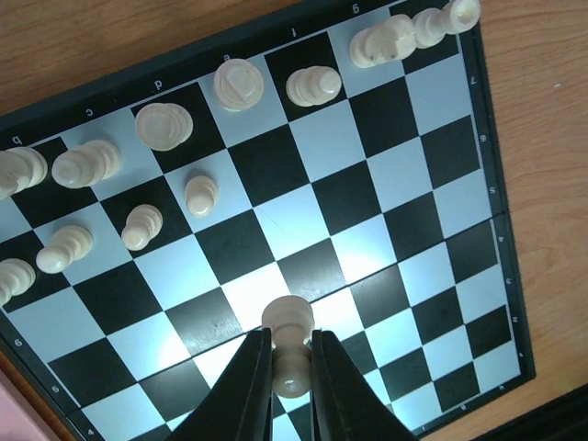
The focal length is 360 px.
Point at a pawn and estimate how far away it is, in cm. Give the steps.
Location: (72, 243)
Edges: (37, 265), (88, 232)
Size in pixels = sqrt((88 - 37)^2 + (265 - 232)^2) = 61 px
Actual size: about 2.6 cm
Distance = focal length * actual size / size in pixels = 360 * 2.6 / 61 = 15.3 cm
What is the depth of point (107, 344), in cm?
18.2
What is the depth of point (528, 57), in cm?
20.5
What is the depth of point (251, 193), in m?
0.18
